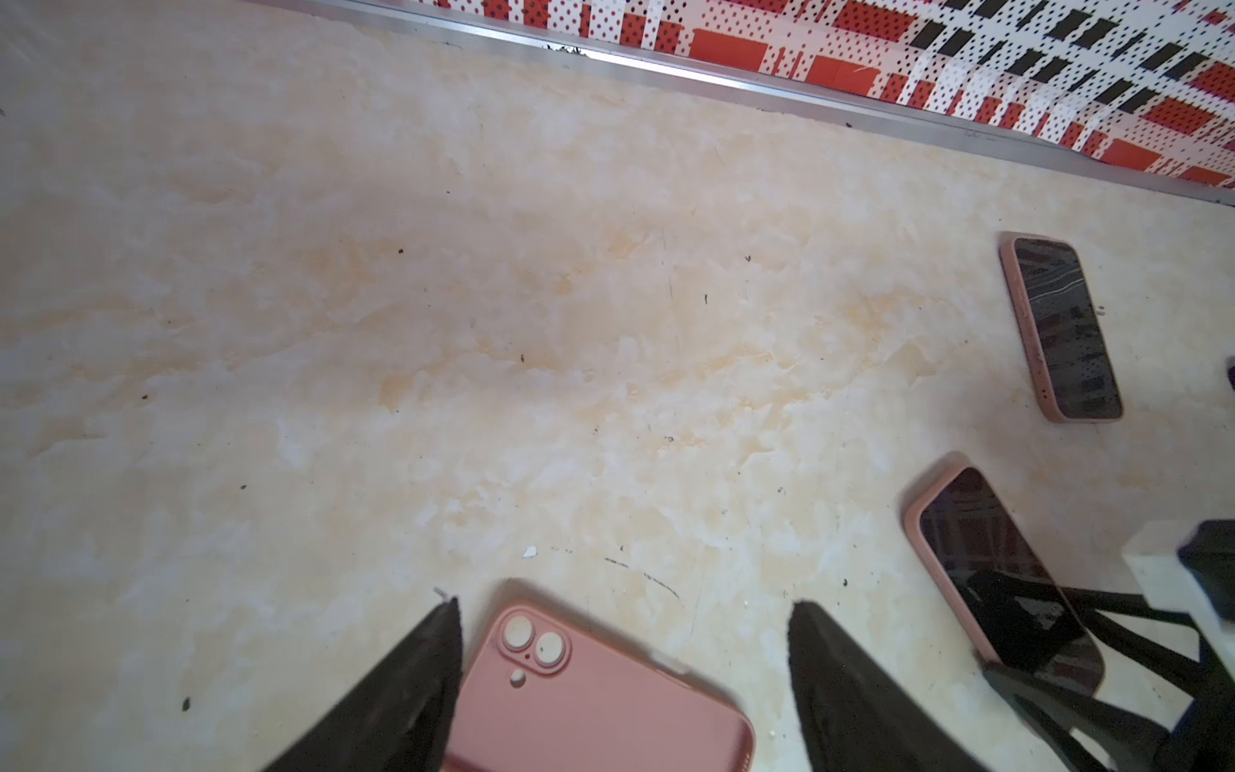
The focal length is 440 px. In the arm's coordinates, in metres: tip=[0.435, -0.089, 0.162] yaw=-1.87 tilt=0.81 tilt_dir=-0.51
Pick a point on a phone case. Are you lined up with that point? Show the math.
Phone case: pixel (594, 711)
Going straight down, the gripper lands at: (561, 576)
Offset right in the picture ≈ 0.020 m
Offset up in the picture ≈ -0.060 m
Picture right, in the arm's axes = (cos(yaw), sin(yaw)) = (cos(-1.87), sin(-1.87)) = (-0.295, -0.956)
Picture up, in the arm's axes = (-sin(yaw), cos(yaw)) = (0.956, -0.295)
Move = offset right * picture right + offset up * picture up = 0.020 * (-0.295, -0.956) + (-0.060) * (0.956, -0.295) = (-0.063, -0.001) m
Target = tip + move = (0.435, -0.089) + (-0.063, -0.001) = (0.372, -0.090) m
Distance to move = sqrt((-0.063)^2 + (-0.001)^2) = 0.063 m
Lined up (within 0.02 m)? 0.063 >= 0.02, so no
